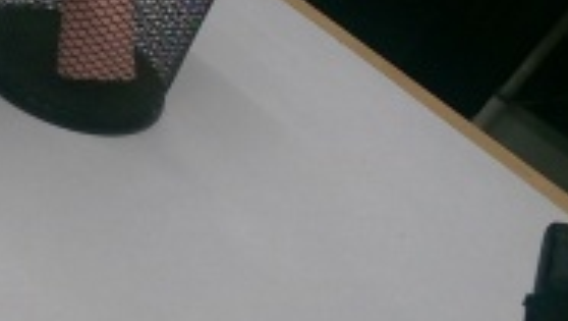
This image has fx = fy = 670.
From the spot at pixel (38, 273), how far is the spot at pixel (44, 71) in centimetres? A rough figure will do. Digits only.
8

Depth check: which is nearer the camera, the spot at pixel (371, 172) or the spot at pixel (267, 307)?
spot at pixel (267, 307)

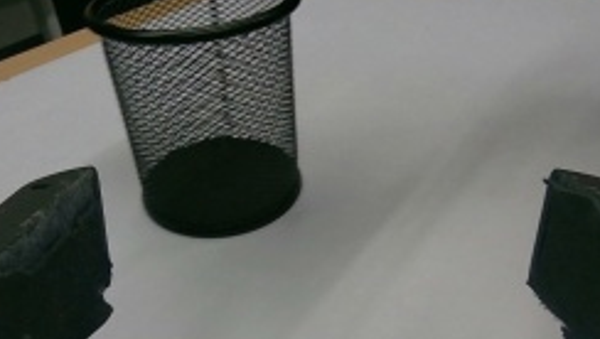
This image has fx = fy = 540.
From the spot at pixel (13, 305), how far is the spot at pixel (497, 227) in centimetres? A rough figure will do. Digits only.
22

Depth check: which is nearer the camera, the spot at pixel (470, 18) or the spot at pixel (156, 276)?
spot at pixel (156, 276)

